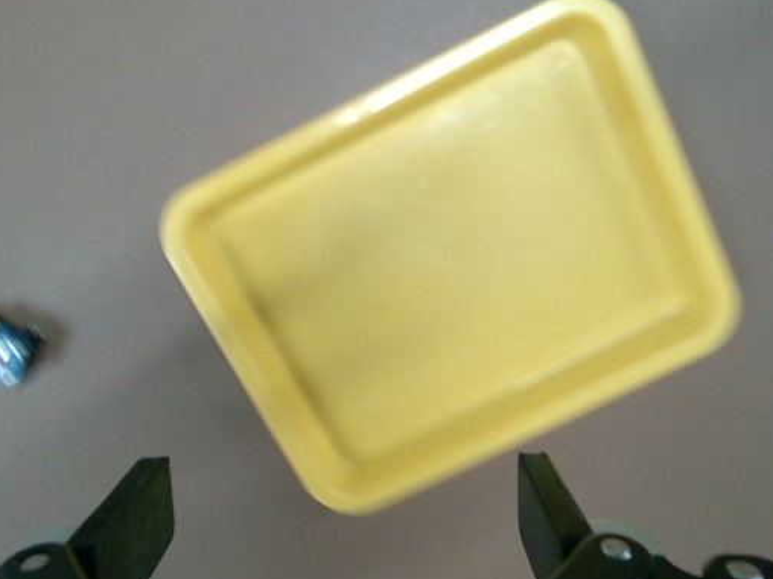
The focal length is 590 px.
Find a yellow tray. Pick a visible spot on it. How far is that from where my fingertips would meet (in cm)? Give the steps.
Where the fingertips would meet: pixel (345, 465), depth ≈ 16.4 cm
Yellow tray: pixel (457, 251), depth ≈ 42.0 cm
Ahead = object depth - fingertip depth = 42.0 - 16.4 = 25.6 cm
Right of the fingertips ≈ 6.3 cm
Down from the fingertips ≈ -6.0 cm
Distance = √(ahead² + right² + down²) = √(25.6² + 6.3² + (-6.0)²) = 27.0 cm
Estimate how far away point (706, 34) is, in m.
0.390
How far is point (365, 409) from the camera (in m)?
0.445
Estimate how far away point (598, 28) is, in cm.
36.7
